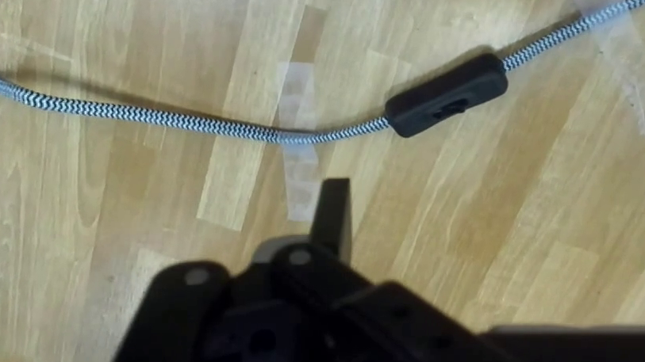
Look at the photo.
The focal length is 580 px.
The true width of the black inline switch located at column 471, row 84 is 0.8 in.
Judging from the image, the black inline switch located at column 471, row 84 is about 2.3 in long.
